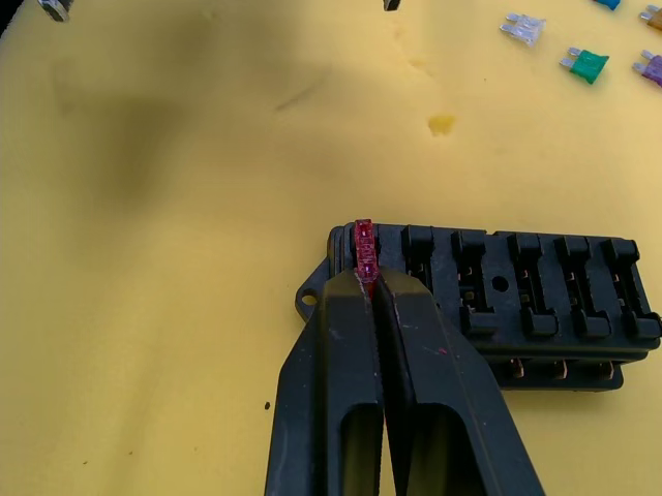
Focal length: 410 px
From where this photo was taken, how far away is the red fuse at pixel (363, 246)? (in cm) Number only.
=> 10.8
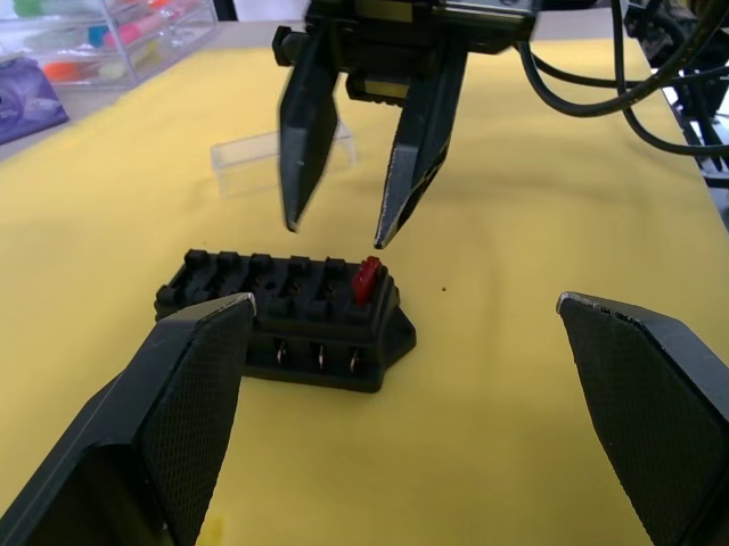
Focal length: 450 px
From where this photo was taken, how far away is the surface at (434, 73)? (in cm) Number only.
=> 15.4
